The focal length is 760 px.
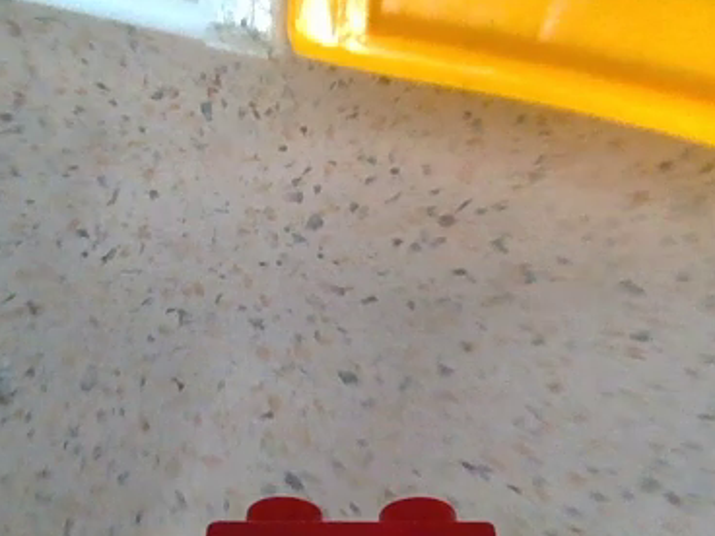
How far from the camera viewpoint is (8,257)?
177 mm

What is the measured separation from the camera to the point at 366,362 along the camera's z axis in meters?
0.17

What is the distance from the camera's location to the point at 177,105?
17.7 centimetres

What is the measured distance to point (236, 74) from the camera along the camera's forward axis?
6.92 inches

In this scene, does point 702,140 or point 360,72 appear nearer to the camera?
point 702,140

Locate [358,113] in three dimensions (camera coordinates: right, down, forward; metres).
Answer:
(0.000, -0.034, 0.173)

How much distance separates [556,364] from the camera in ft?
0.54

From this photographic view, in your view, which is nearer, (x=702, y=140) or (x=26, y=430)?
(x=702, y=140)

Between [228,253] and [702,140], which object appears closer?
[702,140]

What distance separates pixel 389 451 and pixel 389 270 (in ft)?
0.13

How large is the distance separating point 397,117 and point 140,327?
0.07 metres

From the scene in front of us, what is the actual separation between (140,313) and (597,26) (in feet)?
0.36

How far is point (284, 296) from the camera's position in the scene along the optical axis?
0.17 meters

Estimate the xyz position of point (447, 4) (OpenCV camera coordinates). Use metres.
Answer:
(0.015, -0.044, 0.131)

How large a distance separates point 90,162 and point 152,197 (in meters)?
0.02

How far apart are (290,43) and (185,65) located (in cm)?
4.5

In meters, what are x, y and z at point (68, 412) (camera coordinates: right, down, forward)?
(-0.067, 0.034, 0.172)

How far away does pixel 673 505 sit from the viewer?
0.16 m

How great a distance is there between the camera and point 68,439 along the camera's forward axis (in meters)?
0.17

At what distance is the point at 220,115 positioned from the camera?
17.5 cm

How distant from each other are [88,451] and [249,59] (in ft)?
0.32
